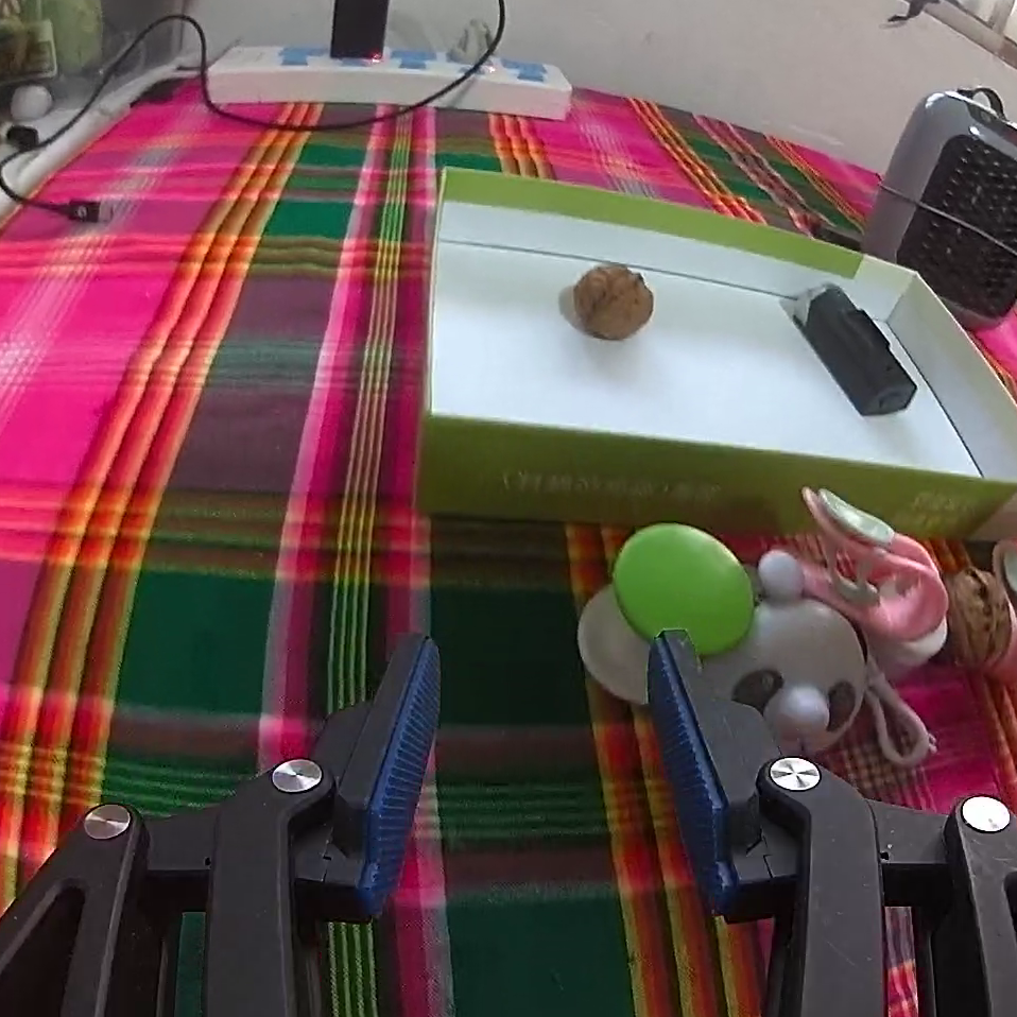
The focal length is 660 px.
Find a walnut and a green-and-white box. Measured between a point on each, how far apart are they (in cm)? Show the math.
Walnut: pixel (609, 299), depth ≈ 22.1 cm
Green-and-white box: pixel (704, 419), depth ≈ 22.0 cm
Gap in the image plane ≈ 5.3 cm
Depth gap = 22.1 − 22.0 = 0.1 cm
Straight-line distance = √(gap in the image plane² + depth gap²) = √(5.3² + 0.1²) = 5.3 cm
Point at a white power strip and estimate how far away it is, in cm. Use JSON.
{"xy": [251, 74], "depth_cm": 33.9}
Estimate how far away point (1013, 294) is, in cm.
31.1
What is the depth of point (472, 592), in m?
0.160
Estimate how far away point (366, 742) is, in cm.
8.4
